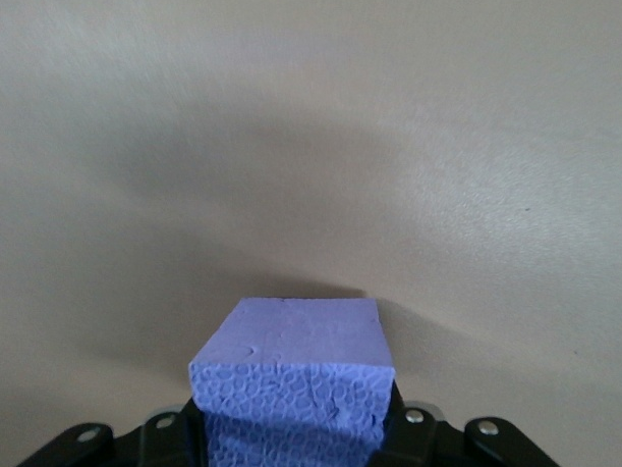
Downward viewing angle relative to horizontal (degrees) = 78 degrees
